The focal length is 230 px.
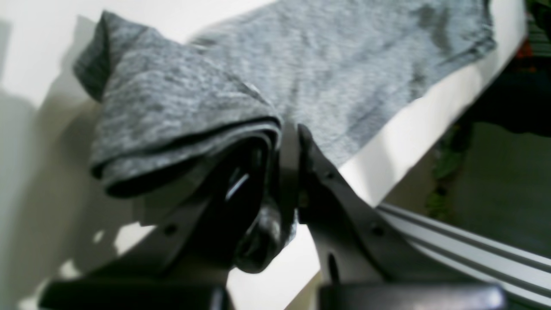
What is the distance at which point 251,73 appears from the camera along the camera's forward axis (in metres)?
0.17

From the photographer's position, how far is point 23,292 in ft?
0.38

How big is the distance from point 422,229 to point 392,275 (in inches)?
14.01

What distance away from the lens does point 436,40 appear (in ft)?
0.98

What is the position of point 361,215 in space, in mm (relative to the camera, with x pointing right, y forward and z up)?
(24, 67, -17)

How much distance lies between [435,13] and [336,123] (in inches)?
8.18

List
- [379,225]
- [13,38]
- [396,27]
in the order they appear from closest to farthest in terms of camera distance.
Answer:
[379,225]
[13,38]
[396,27]

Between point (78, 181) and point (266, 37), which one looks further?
point (266, 37)

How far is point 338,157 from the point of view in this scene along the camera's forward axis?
23.0 cm

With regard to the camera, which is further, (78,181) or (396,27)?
(396,27)

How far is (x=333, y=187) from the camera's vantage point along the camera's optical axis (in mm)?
78

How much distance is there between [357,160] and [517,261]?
0.750ft

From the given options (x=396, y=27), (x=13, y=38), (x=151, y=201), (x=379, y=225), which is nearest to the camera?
(x=379, y=225)

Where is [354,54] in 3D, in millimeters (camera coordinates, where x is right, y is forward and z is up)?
(70, 217, 96)

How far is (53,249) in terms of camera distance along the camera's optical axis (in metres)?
0.12

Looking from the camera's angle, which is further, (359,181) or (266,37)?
(359,181)

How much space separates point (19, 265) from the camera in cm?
11.4

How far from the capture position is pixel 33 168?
11.1cm

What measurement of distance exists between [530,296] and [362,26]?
32.9 cm

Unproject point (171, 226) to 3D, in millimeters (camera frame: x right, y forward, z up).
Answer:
(-30, 64, -19)

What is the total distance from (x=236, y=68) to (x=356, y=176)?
0.17 metres

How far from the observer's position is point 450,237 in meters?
0.32

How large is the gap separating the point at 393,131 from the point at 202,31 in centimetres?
23.9
